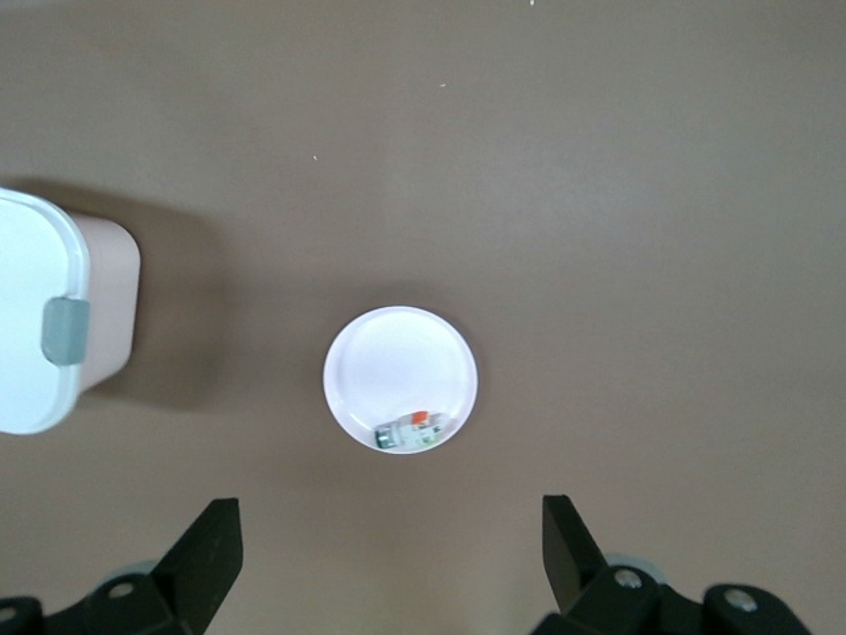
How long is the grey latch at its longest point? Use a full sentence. The longest measurement of the grey latch is around 66 millimetres.
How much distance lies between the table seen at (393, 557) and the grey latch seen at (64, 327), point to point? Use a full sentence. The segment joining the table and the grey latch has a length of 473 millimetres.
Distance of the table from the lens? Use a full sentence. The distance between the lens and the table is 677 millimetres.
